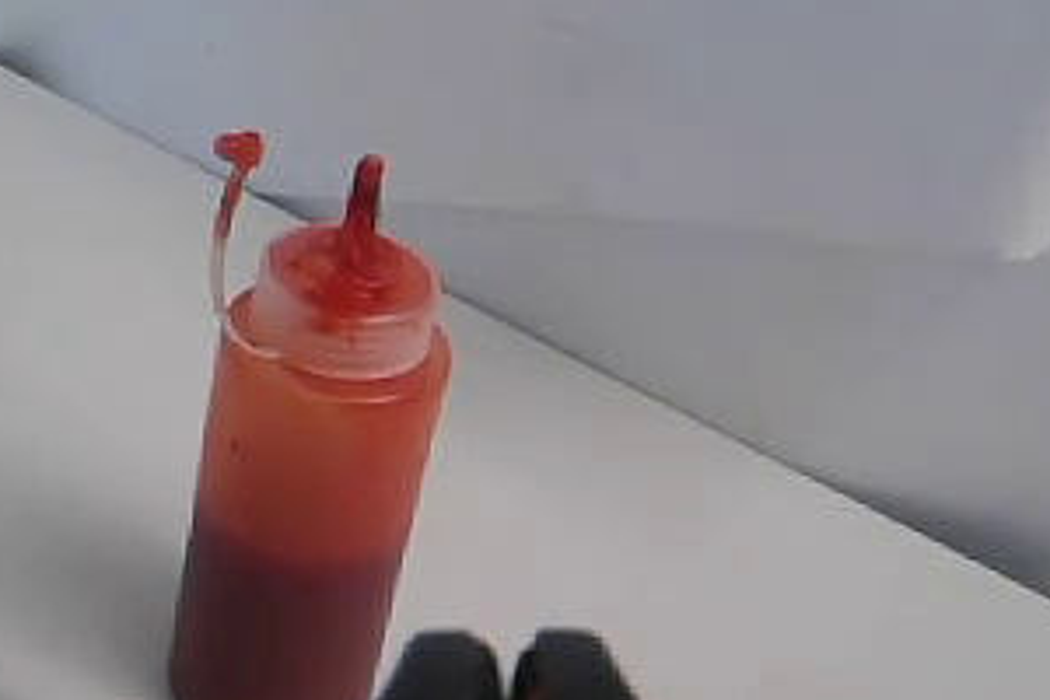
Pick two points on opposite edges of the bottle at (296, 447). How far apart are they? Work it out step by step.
Actual size: about 6.5 cm
Edge pixels: (205, 439), (424, 459)
Size in the image = sqrt((424 - 205)^2 + (459 - 439)^2) = 220 px
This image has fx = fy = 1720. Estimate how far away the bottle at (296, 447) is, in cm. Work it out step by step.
Depth = focal length * actual size / size in the image = 1720 * 6.5 / 220 = 50.8 cm
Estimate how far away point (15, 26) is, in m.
0.912
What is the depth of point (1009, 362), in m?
0.700
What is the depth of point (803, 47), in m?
0.645
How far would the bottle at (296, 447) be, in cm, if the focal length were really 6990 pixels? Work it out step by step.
Depth = focal length * actual size / size in the image = 6990 * 6.5 / 220 = 206.5 cm
